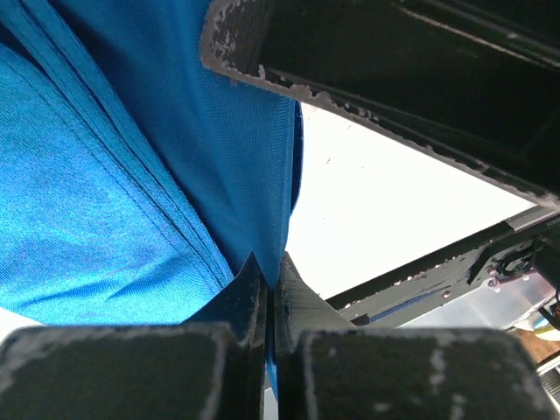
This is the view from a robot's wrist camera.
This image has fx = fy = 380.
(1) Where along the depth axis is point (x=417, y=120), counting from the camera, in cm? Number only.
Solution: 7.9
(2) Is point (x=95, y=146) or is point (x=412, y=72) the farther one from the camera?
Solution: point (x=95, y=146)
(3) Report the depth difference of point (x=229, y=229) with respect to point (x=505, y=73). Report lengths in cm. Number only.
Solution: 8.6
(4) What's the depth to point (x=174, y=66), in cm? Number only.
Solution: 10.9
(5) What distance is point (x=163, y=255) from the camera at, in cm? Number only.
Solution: 17.2
